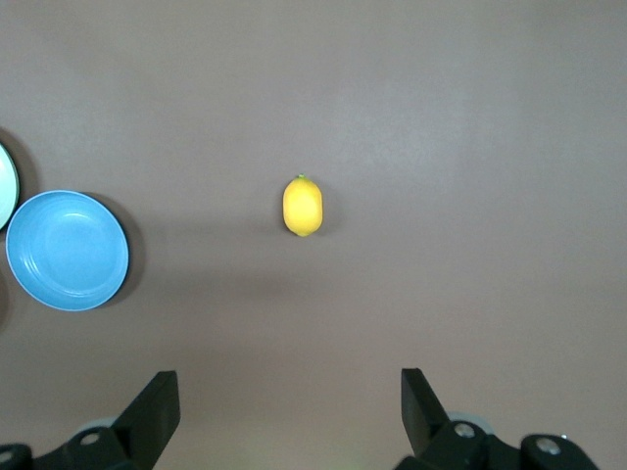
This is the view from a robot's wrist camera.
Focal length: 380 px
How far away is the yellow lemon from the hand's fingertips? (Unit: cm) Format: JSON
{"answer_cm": 39.9}
